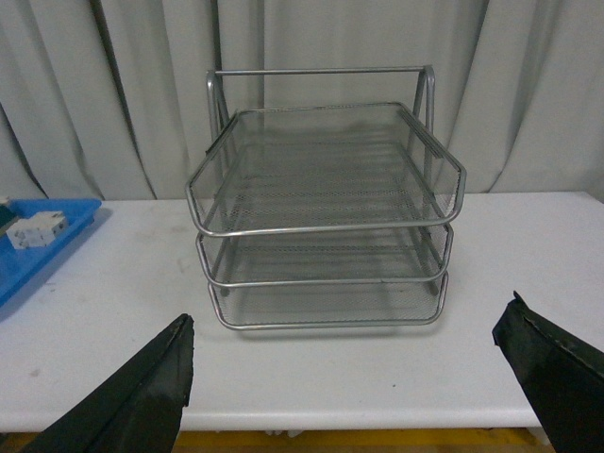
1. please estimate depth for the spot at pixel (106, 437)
0.063 metres.
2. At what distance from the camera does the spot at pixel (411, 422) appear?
0.353 metres.
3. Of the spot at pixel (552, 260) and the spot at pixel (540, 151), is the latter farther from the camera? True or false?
True.
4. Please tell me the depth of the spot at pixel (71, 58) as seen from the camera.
0.591 metres.
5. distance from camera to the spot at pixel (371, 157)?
0.683 metres.
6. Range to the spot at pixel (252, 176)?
0.668 metres.
